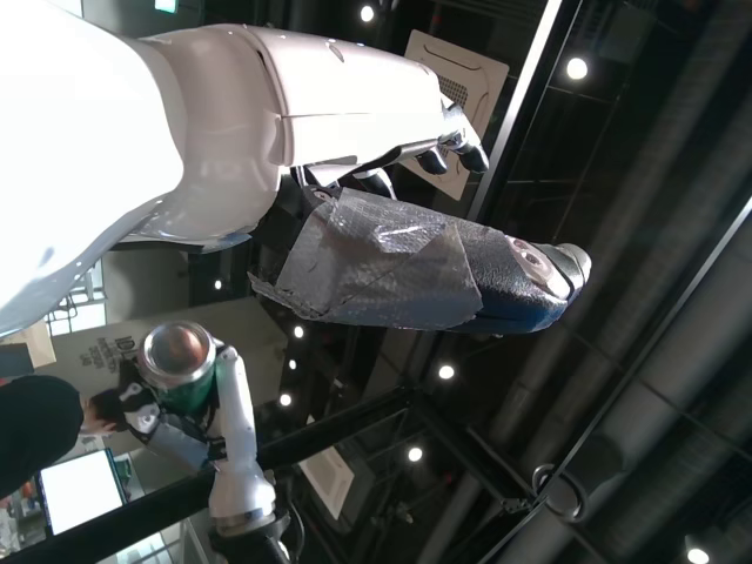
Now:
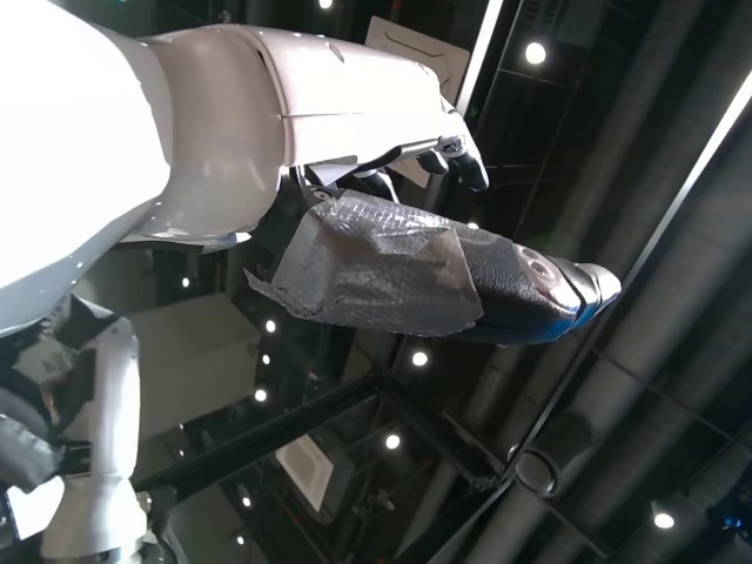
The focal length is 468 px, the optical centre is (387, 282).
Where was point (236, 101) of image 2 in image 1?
moved
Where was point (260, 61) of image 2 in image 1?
moved
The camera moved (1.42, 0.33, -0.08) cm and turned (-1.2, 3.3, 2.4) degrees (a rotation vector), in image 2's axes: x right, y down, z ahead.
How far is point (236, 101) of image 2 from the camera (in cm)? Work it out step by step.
Match in image 1: it moved, so can't triangulate
Depth ~ 13.5 cm
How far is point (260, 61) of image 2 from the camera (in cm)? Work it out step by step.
Match in image 1: it moved, so can't triangulate
Depth ~ 13.8 cm
